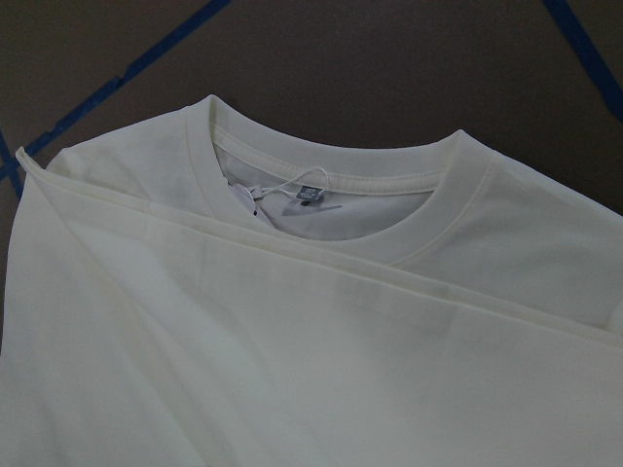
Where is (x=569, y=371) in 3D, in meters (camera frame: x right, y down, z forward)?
(0.140, 0.076, 0.245)

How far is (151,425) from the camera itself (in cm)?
32.5

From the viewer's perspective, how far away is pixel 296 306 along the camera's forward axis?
291 mm

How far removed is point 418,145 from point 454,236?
5.8cm

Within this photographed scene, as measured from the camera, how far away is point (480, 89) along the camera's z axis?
0.840 feet

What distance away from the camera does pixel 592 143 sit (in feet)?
0.784

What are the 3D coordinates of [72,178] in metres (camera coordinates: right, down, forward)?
(-0.183, -0.041, 0.343)

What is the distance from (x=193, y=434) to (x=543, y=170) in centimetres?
28.2

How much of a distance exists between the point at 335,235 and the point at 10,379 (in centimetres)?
30.0

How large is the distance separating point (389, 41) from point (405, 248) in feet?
0.412

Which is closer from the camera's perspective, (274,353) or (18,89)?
(274,353)

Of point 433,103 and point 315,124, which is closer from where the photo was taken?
point 433,103

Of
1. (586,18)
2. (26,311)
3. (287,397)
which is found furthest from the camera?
(26,311)

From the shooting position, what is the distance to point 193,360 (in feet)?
1.029

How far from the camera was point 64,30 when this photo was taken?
34.7 centimetres

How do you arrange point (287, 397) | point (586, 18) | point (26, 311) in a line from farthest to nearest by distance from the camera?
point (26, 311), point (287, 397), point (586, 18)

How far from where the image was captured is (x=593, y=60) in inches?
9.39

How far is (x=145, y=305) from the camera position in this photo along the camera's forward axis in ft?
1.068

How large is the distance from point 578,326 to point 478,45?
166mm

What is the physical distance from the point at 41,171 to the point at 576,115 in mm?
373

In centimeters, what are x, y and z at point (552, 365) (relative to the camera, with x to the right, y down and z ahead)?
(13.2, 7.3, 24.7)

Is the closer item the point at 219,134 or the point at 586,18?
the point at 586,18

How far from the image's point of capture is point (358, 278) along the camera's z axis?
0.279 metres
